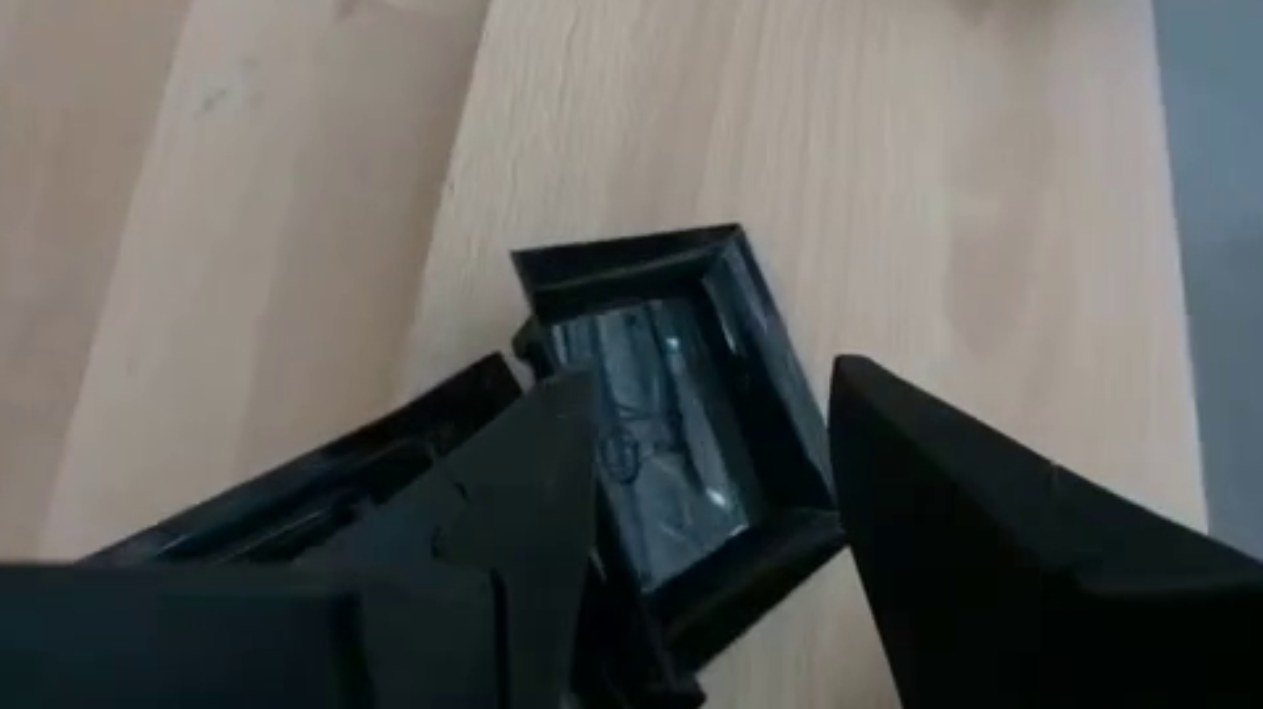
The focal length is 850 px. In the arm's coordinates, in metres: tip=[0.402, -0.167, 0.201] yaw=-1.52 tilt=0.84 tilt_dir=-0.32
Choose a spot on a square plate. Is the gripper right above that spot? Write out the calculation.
Square plate: at (673, 413)
Where the gripper would land: (429, 523)
Offset right in the picture ≈ 0.011 m
Offset up in the picture ≈ 0.004 m
Picture right, in the arm's axes = (cos(yaw), sin(yaw)) = (cos(-1.52), sin(-1.52)) = (0.051, -0.999)
Picture up, in the arm's axes = (-sin(yaw), cos(yaw)) = (0.999, 0.051)
Move = offset right × picture right + offset up × picture up = 0.011 × (0.051, -0.999) + 0.004 × (0.999, 0.051) = (0.005, -0.011) m
New position = tip + move = (0.402, -0.167) + (0.005, -0.011) = (0.407, -0.178) m
Distance to move = √(0.005² + (-0.011)²) = 0.012 m
Lined up (within 0.02 m)? 0.012 < 0.02, so yes
